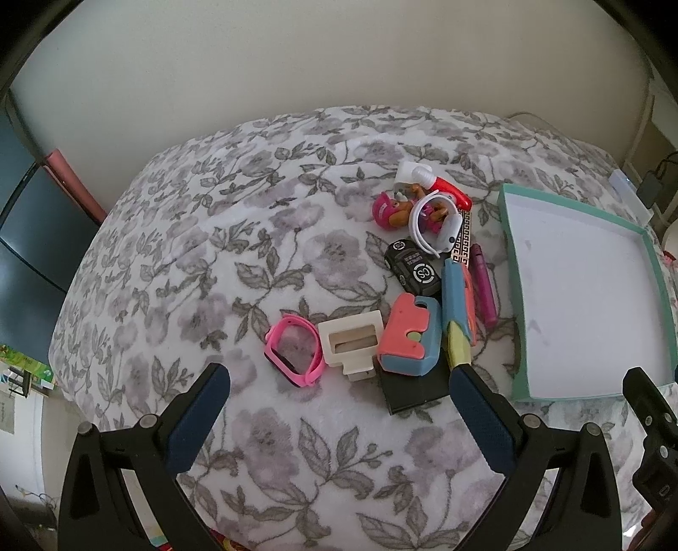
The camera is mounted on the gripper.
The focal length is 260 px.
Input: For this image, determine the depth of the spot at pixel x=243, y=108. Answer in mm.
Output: 497mm
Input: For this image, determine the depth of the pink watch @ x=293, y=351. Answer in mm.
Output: 232mm
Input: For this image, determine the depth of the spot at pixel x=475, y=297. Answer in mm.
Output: 223mm
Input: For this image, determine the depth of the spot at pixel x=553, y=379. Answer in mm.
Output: 166mm
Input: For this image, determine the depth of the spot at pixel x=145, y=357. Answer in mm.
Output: 259mm
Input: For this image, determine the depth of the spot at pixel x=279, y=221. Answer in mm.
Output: 308mm
